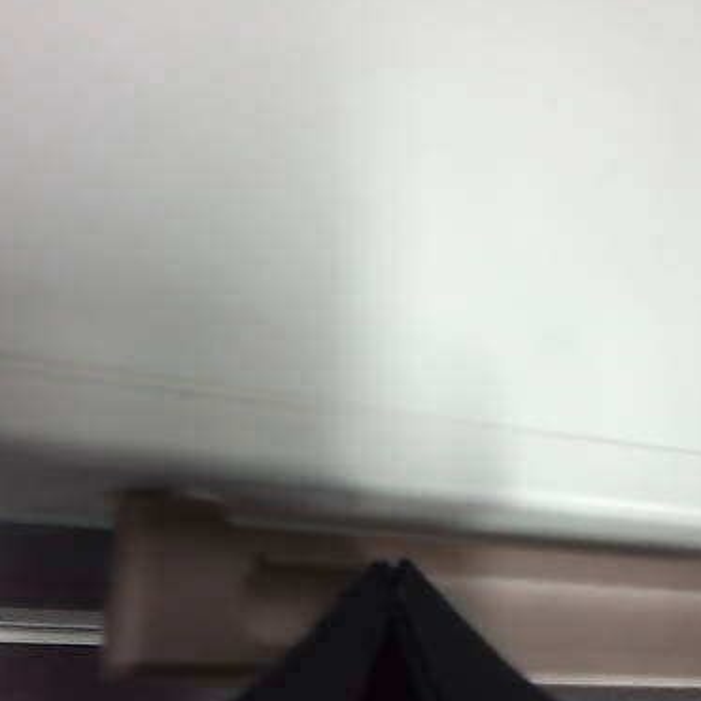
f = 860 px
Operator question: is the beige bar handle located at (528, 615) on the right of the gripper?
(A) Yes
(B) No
(A)

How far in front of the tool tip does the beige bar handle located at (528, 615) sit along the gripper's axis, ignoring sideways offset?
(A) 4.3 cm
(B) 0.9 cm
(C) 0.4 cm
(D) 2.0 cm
(D)

